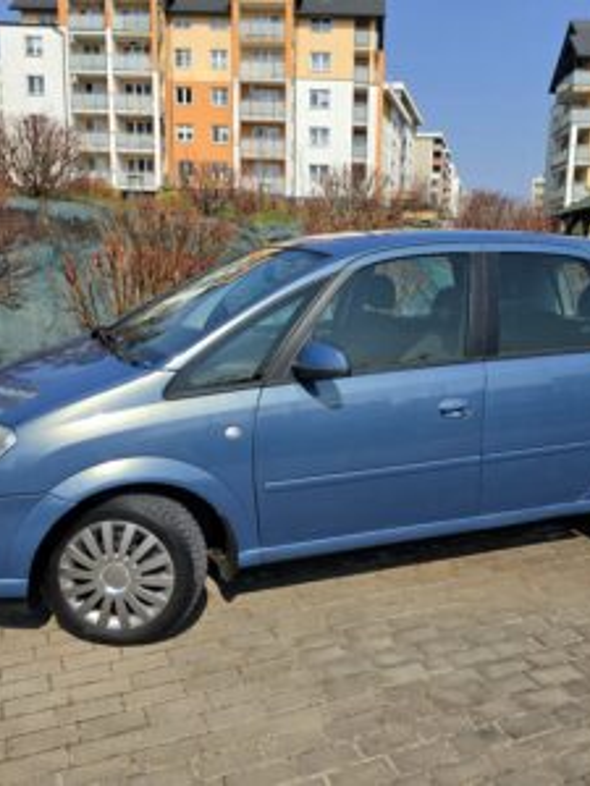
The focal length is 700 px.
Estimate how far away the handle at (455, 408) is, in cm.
296.1
